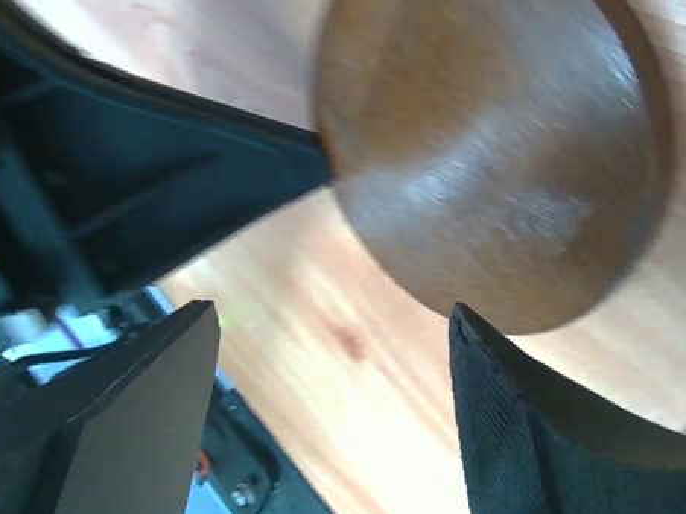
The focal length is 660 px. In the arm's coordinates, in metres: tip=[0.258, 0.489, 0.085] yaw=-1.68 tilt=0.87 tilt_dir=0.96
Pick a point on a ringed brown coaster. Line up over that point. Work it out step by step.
Ringed brown coaster: pixel (495, 119)
Spot straight below the gripper: (462, 238)
Gap right in the image: about 0.006 m
Gap up in the image: about 0.036 m
Image right, in the arm's axes = (cos(yaw), sin(yaw)) = (cos(-1.68), sin(-1.68)) = (-0.109, -0.994)
Image up, in the arm's axes = (-sin(yaw), cos(yaw)) = (0.994, -0.109)
Move = gap right * image right + gap up * image up = 0.006 * (-0.109, -0.994) + 0.036 * (0.994, -0.109) = (0.035, -0.010) m
Target = tip + move = (0.258, 0.489) + (0.035, -0.010) = (0.293, 0.479) m
Distance to move = sqrt(0.035^2 + (-0.010)^2) = 0.036 m
Lined up before the move (within 0.02 m)? 0.036 >= 0.02, so no
